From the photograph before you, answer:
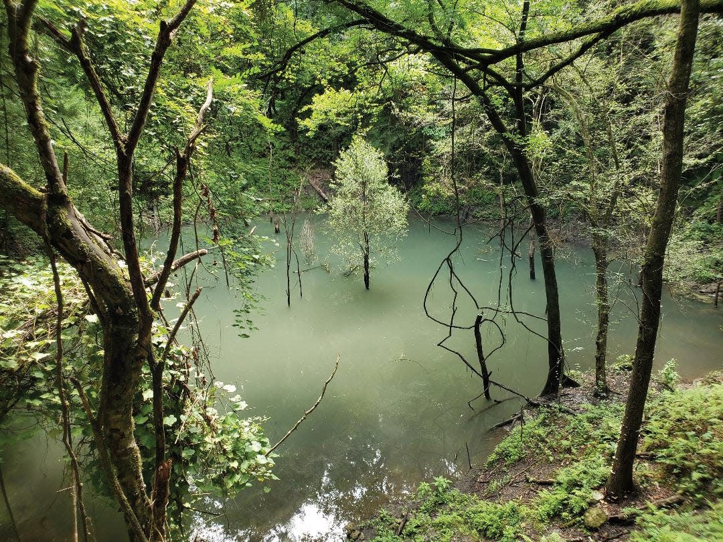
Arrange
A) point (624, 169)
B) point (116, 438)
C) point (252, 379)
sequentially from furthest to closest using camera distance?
point (252, 379) > point (624, 169) > point (116, 438)

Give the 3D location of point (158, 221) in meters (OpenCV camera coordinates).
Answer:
(-4.59, -1.13, 8.06)

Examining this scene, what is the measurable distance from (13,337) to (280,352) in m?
7.49

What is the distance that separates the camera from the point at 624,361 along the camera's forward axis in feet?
25.4

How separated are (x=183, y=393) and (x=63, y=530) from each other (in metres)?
4.27

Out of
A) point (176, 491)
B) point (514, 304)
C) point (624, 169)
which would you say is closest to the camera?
point (176, 491)

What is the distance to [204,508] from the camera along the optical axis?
549cm

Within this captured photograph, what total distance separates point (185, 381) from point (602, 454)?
477 centimetres

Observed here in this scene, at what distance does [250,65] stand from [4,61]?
395 cm

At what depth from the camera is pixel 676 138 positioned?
2500mm

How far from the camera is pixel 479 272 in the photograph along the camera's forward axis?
14898 millimetres

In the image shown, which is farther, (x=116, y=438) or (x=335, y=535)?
(x=335, y=535)

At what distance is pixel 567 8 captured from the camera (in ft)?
16.9

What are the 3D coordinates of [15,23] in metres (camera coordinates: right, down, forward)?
(-0.87, -0.62, 0.89)

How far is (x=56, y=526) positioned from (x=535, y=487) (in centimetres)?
640

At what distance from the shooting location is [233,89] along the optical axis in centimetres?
413

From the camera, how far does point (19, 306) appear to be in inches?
106

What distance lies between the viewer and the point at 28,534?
4.62 meters

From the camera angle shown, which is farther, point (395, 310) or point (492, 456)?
point (395, 310)

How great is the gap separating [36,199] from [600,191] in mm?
7161

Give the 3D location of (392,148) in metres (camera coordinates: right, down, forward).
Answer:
(1.72, -6.78, 19.72)

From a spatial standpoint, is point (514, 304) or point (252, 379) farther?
point (514, 304)

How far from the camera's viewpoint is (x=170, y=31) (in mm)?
919
